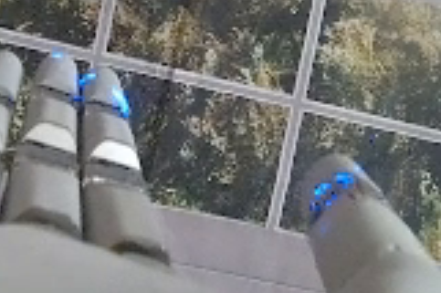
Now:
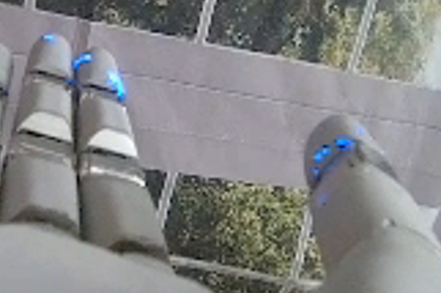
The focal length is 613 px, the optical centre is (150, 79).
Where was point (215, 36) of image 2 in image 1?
[289, 221]
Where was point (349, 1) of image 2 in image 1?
out of view
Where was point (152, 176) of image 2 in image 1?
out of view
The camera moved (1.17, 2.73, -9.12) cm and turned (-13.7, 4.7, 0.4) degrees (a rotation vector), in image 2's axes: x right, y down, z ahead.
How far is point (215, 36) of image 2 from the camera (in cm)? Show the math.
Same point in image 1: (289, 221)
Lens distortion: small, but non-square pixels can throw off triangulation
Depth ~ 72.0 cm
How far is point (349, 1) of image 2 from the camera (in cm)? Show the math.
Same point in image 1: out of view, so can't triangulate
Depth ~ 73.8 cm
